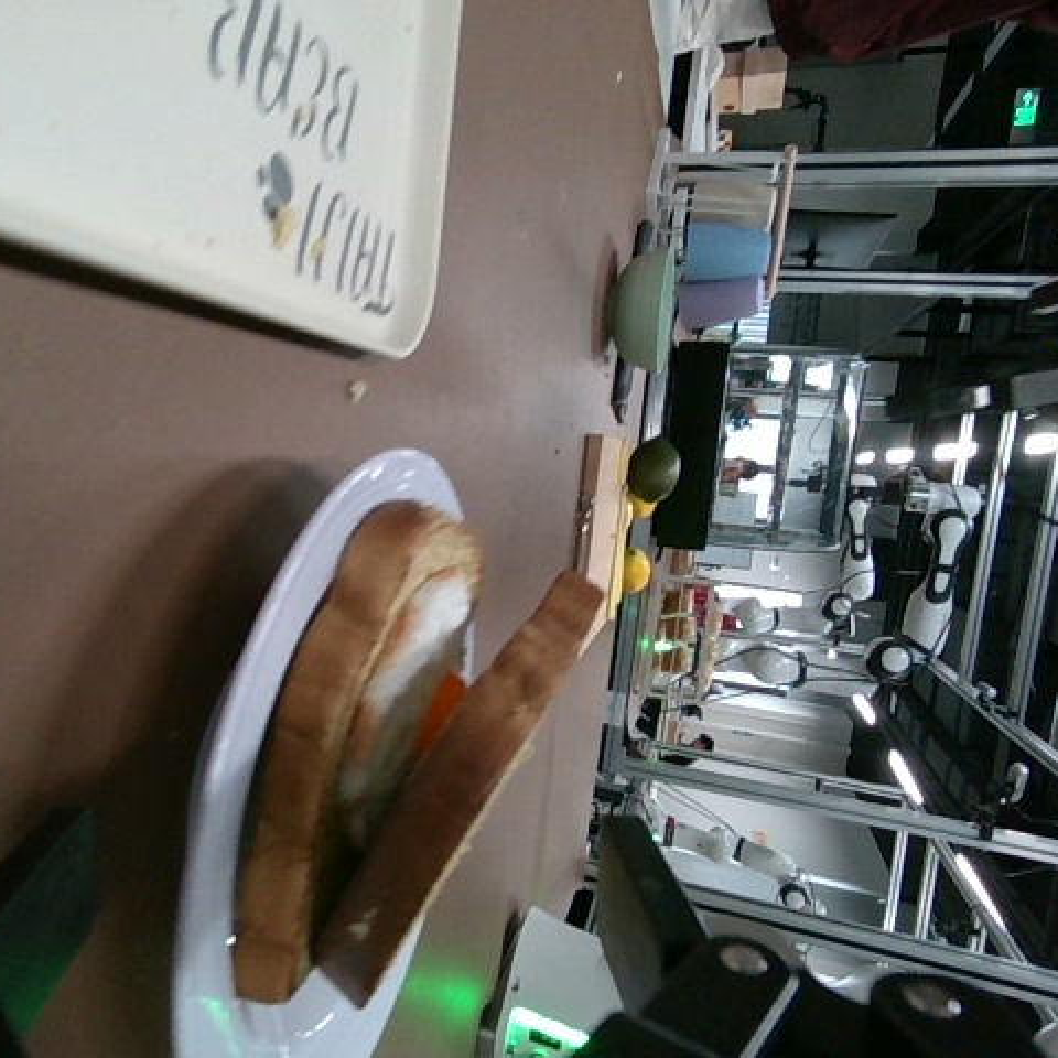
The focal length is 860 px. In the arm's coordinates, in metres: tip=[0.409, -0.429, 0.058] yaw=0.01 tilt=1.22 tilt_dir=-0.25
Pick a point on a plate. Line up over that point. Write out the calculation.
Plate: pixel (212, 1023)
Going straight down, the gripper lands at: (205, 825)
Error right in the picture: about -0.001 m
Error up in the picture: about -0.056 m
Picture right, in the arm's axes = (cos(yaw), sin(yaw)) = (cos(0.01), sin(0.01)) = (1.000, 0.010)
Picture up, in the arm's axes = (-sin(yaw), cos(yaw)) = (-0.010, 1.000)
Move = error right * picture right + error up * picture up = -0.001 * (1.000, 0.010) + (-0.056) * (-0.010, 1.000) = (0.000, -0.056) m
New position = tip + move = (0.409, -0.429) + (0.000, -0.056) = (0.409, -0.485) m
Length of the move = sqrt(0.000^2 + (-0.056)^2) = 0.056 m
Lined up before the move (within 0.02 m)? 0.056 >= 0.02, so no
